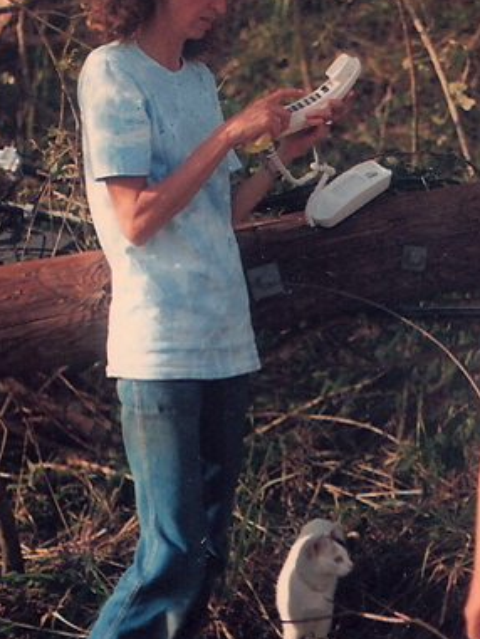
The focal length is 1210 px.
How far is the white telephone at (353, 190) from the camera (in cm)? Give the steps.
Edge pixels: (308, 223), (389, 169)
Physical size across the line of sight ≈ 24.2 cm
Size in the image = √((389 - 308)² + (223 - 169)²) = 97 px
Distance from the camera = focal length · physical size / size in the image = 1210 · 24.2 / 97 = 301.9 cm
